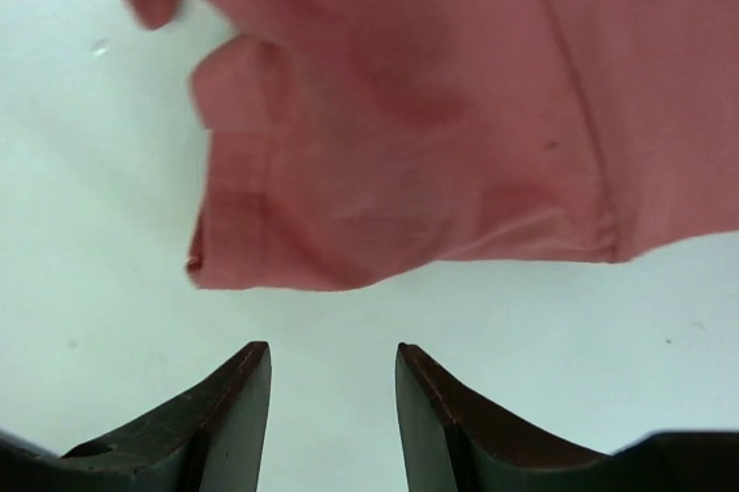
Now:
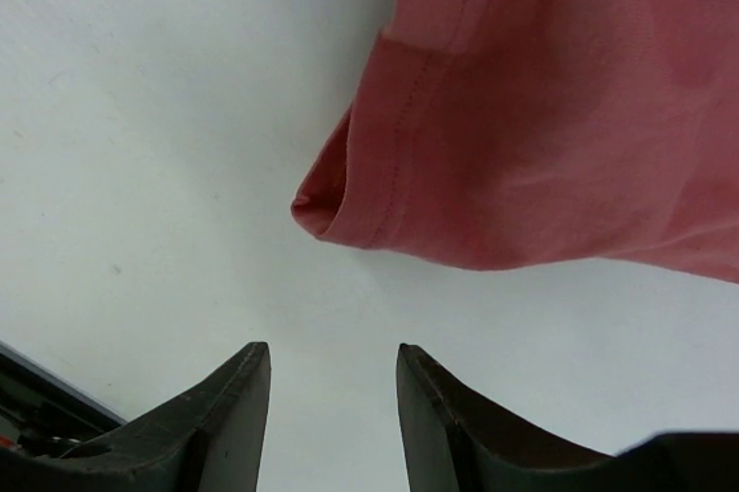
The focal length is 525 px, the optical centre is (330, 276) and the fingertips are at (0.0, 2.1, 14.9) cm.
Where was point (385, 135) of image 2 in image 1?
[233, 200]
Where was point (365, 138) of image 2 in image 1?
[218, 205]
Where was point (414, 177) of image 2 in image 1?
[262, 226]
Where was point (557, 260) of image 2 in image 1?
[403, 270]
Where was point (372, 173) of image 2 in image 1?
[227, 230]
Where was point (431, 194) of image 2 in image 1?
[282, 237]
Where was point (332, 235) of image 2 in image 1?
[207, 283]
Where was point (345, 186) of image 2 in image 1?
[207, 244]
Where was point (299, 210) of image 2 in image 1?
[191, 268]
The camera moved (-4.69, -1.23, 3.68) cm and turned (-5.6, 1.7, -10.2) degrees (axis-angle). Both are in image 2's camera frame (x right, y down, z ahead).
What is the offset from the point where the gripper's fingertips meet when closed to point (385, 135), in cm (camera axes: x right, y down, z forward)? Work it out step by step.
In image 1: (233, 200)
Lens distortion: small
Without the rotation = (233, 200) rotated by (5.6, -1.7, 10.2) degrees = (235, 128)
Shift in x = 235 - 385 = -150 px
Pixels from centre = 235 - 330 = -95 px
Depth = (focal length × move right - pixels from centre × move ahead) / shift = (525 × (-4.69) - (-95) × 3.68) / (-150) = (-2462.25 - (-349.6)) / (-150) = -2112.65 / (-150) = 14.1 cm
Right of the camera = (x - centre x) × depth / focal length = (385 - 330) × 14.1 / 525 = 1.5 cm
Down from the camera = (y - centre y) × depth / focal length = (135 - 276) × 14.1 / 525 = -3.8 cm
From the fingertips = (right, down, depth) - fingertips = (1.5, -3.8, 14.1) - (0.0, 2.1, 14.9) = (1.5, -5.9, -0.8) cm
Between the fingers? no
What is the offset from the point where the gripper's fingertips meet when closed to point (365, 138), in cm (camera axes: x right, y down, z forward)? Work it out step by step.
In image 1: (218, 205)
Lens distortion: small
Without the rotation = (218, 205) rotated by (5.6, -1.7, 10.2) degrees = (219, 131)
Shift in x = 219 - 365 = -146 px
Pixels from centre = 219 - 330 = -111 px
Depth = (focal length × move right - pixels from centre × move ahead) / shift = (525 × (-4.69) - (-111) × 3.68) / (-146) = (-2462.25 - (-408.48)) / (-146) = -2053.77 / (-146) = 14.1 cm
Right of the camera = (x - centre x) × depth / focal length = (365 - 330) × 14.1 / 525 = 0.9 cm
Down from the camera = (y - centre y) × depth / focal length = (138 - 276) × 14.1 / 525 = -3.7 cm
From the fingertips = (right, down, depth) - fingertips = (0.9, -3.7, 14.1) - (0.0, 2.1, 14.9) = (0.9, -5.8, -0.8) cm
Between the fingers? no
